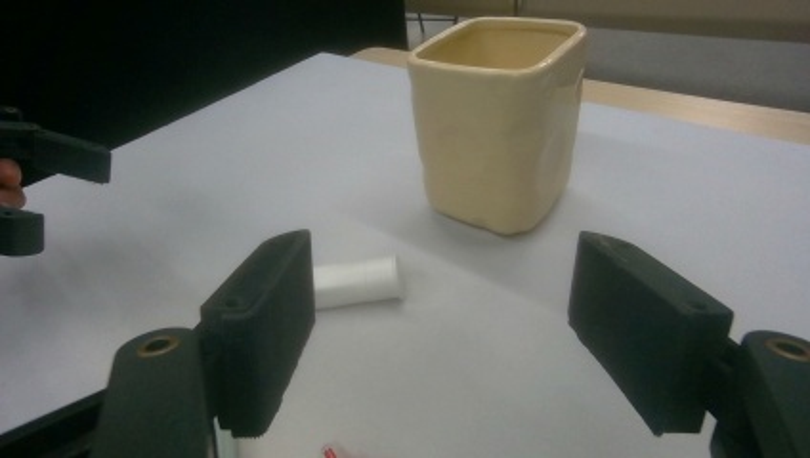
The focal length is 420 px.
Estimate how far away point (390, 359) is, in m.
0.22
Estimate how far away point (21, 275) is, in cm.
31.1
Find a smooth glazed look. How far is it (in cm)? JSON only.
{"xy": [499, 123], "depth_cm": 21.4}
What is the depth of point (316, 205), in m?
0.33
